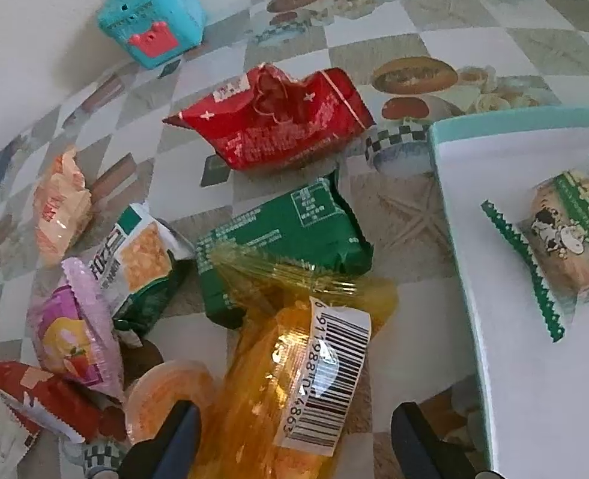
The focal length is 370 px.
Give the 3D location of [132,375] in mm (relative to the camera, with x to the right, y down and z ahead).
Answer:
(-90, 72, 181)

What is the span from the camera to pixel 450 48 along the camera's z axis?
0.697 ft

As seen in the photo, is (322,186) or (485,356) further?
(322,186)

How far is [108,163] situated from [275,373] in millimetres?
257

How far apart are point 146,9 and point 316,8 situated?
0.149 meters

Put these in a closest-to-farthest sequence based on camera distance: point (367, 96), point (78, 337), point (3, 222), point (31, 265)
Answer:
1. point (78, 337)
2. point (367, 96)
3. point (31, 265)
4. point (3, 222)

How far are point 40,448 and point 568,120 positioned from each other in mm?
375

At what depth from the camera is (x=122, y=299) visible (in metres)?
0.174

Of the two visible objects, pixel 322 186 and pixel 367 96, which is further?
pixel 367 96

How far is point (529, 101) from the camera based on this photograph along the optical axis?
0.572 ft

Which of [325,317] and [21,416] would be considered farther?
[21,416]

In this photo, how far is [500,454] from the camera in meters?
0.107

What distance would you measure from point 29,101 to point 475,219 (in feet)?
1.853

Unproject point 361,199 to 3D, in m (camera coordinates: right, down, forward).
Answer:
(0.033, -0.020, 0.181)

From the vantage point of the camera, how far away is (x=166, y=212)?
0.226 meters

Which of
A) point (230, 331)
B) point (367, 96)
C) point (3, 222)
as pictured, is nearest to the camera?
point (230, 331)

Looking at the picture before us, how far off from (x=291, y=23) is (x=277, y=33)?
1.7 cm

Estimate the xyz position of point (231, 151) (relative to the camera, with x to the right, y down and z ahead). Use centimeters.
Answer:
(-3.0, -4.3, 17.2)

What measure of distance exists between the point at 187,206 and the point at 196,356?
0.093m

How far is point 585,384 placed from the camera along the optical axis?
0.105m

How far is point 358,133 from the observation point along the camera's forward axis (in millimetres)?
191

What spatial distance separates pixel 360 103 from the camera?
164 millimetres

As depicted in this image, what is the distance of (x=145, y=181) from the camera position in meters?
0.249
